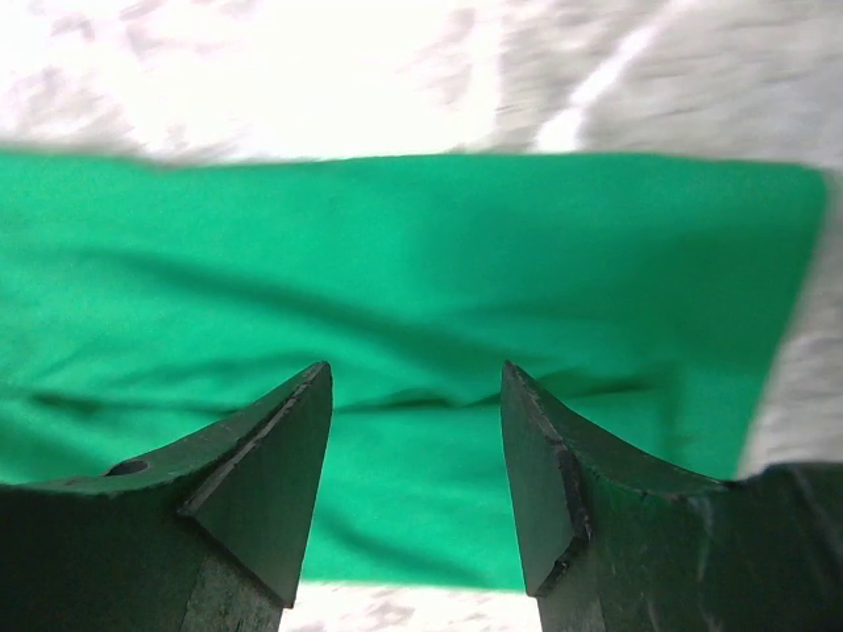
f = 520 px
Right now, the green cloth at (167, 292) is 121 millimeters from the gripper tips.
